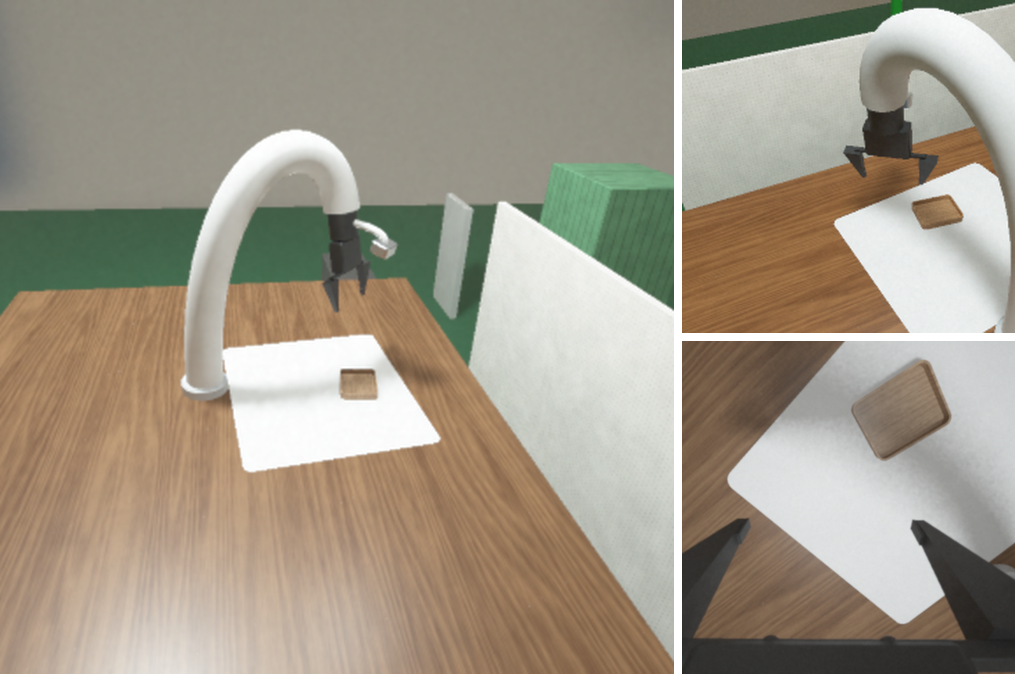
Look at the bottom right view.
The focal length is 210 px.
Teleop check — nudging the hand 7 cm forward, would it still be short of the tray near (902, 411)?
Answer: yes
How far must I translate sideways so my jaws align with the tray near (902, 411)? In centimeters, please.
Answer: right: 8.1 cm
